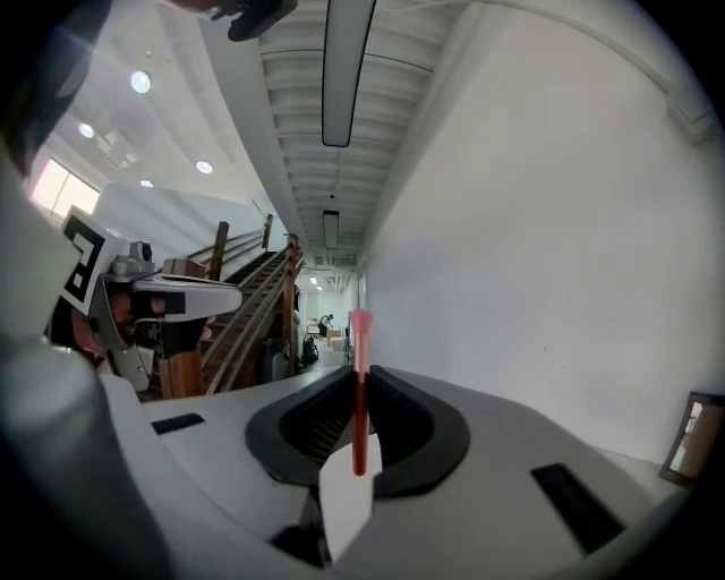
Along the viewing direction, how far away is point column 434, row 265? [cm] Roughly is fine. Estimated at 88 cm.
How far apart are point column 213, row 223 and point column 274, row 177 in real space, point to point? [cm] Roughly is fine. 240 cm or so.
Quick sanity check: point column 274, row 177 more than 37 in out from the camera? Yep
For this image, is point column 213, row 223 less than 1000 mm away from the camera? Nope
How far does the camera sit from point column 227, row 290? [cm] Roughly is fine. Point column 227, row 290 sits about 14 cm away.
